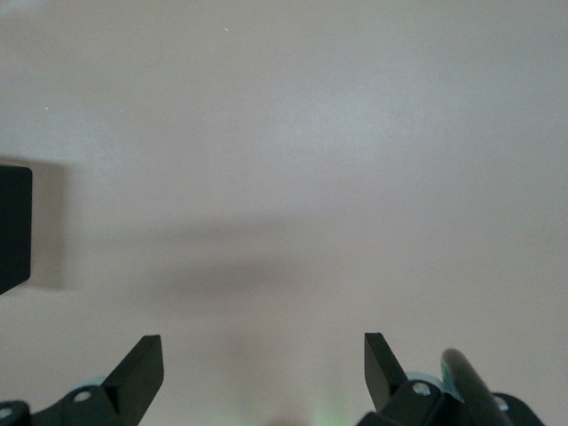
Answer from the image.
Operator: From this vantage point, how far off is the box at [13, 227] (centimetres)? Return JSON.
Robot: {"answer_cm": 61.6}
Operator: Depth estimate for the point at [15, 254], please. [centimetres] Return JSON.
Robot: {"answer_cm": 63.0}
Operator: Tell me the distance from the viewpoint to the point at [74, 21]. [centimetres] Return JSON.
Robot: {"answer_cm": 61.3}
